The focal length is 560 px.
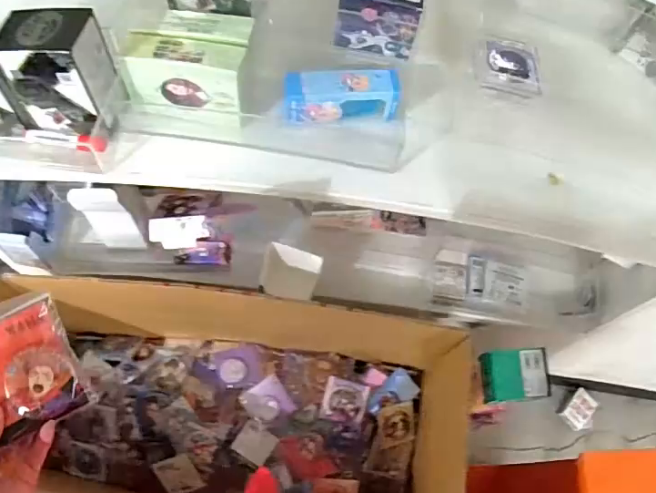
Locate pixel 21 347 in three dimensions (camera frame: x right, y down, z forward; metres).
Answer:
(-0.226, 0.067, 0.365)

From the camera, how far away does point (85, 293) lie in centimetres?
114.0

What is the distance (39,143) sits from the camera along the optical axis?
25.57 inches

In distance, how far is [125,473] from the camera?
1040 mm

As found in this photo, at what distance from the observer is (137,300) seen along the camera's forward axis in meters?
1.178

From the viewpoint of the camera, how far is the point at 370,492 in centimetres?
103.7

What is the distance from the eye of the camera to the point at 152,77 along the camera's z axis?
61.2 centimetres

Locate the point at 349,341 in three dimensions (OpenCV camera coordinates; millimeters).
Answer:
(45, 196, 1154)

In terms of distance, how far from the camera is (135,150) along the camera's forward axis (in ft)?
2.158

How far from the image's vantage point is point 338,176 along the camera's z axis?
26.90 inches

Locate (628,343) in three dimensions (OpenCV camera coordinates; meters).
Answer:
(0.702, 0.192, 1.154)

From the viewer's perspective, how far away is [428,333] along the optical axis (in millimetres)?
990
